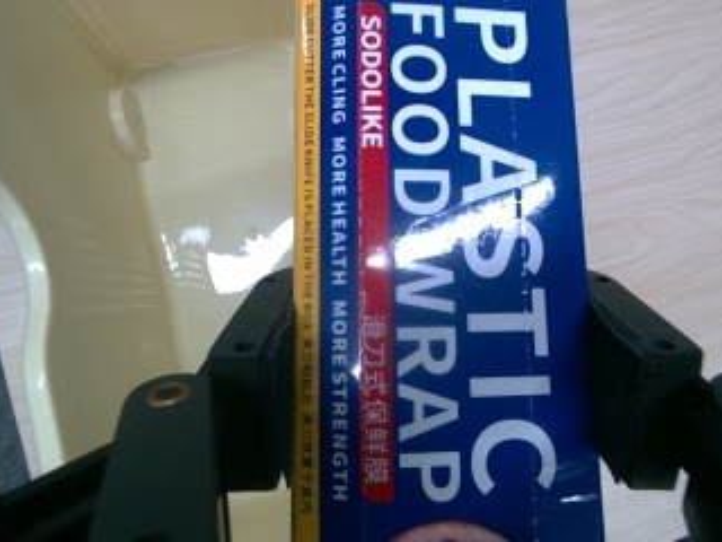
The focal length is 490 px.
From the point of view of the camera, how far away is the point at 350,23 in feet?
0.306

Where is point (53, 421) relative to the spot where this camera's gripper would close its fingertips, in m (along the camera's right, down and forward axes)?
(-0.141, 0.055, 0.092)

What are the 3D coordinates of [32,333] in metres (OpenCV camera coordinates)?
(-0.139, 0.026, 0.212)

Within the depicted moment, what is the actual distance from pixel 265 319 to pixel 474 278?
0.037 m

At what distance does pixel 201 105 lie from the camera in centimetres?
36.8

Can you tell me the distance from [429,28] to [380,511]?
0.088 metres

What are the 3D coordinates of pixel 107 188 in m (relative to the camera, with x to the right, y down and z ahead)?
(-0.155, -0.050, 0.305)

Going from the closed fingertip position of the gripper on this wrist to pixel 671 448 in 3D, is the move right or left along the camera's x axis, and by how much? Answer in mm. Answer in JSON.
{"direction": "right", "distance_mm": 32}

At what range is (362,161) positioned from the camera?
9.0cm

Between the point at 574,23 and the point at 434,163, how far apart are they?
40.1cm

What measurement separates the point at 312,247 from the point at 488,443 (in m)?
0.046

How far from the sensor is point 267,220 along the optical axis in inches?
14.40

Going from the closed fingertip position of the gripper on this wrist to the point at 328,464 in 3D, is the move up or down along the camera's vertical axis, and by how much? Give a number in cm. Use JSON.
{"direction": "down", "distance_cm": 2.6}

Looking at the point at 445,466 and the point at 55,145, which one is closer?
the point at 445,466

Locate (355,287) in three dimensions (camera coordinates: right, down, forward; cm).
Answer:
(-0.1, 0.3, 8.6)

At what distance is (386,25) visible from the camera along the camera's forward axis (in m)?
0.093

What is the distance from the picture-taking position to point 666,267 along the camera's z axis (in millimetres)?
395

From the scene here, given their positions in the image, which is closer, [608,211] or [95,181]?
[95,181]

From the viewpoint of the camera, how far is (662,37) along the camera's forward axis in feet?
1.341

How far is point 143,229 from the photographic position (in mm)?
347

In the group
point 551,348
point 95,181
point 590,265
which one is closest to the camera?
point 551,348

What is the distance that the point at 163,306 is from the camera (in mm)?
345

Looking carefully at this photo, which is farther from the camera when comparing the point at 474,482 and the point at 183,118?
the point at 183,118

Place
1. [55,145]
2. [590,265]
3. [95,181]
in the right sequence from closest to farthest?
1. [55,145]
2. [95,181]
3. [590,265]

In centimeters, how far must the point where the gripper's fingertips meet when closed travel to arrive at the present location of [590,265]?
32.6

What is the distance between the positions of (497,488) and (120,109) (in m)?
0.346
